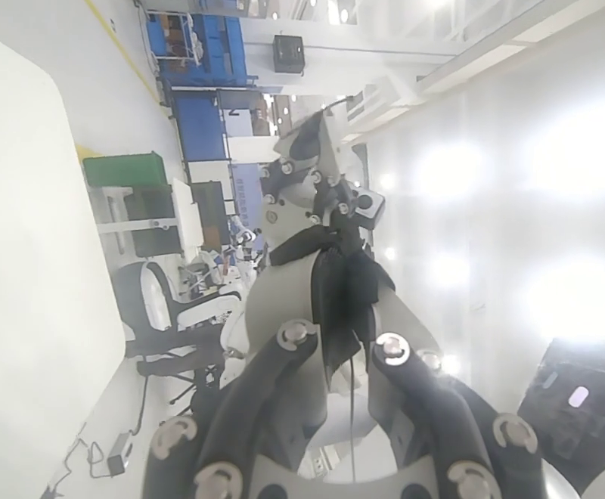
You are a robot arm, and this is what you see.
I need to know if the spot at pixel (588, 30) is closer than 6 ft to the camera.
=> no
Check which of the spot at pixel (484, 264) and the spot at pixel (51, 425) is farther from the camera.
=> the spot at pixel (484, 264)
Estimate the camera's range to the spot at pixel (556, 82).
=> about 15.8 ft
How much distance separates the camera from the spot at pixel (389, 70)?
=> about 22.9 ft
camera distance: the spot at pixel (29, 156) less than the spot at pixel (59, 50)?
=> yes
